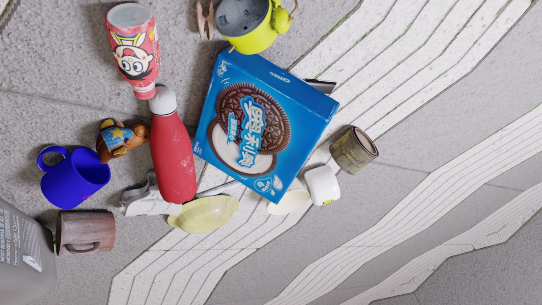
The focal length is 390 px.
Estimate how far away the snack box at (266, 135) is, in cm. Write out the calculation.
Edge pixels: (217, 55), (328, 124)
Physical size ≈ 22.4 cm
Size in pixels = √((328 - 217)² + (124 - 55)²) = 131 px
Depth = focal length · physical size / size in pixels = 390 · 22.4 / 131 = 66.7 cm
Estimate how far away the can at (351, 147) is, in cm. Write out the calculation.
Edge pixels: (337, 165), (369, 137)
Physical size ≈ 9.7 cm
Size in pixels = √((369 - 337)² + (165 - 137)²) = 43 px
Depth = focal length · physical size / size in pixels = 390 · 9.7 / 43 = 88.0 cm
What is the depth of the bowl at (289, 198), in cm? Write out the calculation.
Edge pixels: (270, 214), (304, 186)
Physical size ≈ 11.4 cm
Size in pixels = √((304 - 270)² + (214 - 186)²) = 44 px
Depth = focal length · physical size / size in pixels = 390 · 11.4 / 44 = 101.0 cm
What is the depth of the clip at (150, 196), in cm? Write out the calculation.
Edge pixels: (120, 204), (181, 204)
Physical size ≈ 13.3 cm
Size in pixels = 181 - 120 = 61 px
Depth = focal length · physical size / size in pixels = 390 · 13.3 / 61 = 85.0 cm
